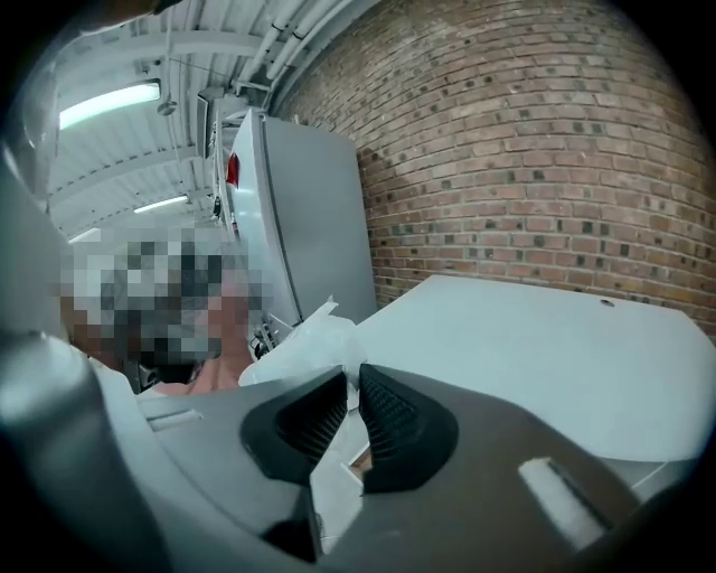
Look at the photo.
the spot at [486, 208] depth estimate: 54.1 cm
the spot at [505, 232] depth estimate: 51.9 cm
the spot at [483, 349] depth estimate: 30.0 cm
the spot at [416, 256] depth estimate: 84.0 cm
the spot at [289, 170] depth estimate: 55.5 cm
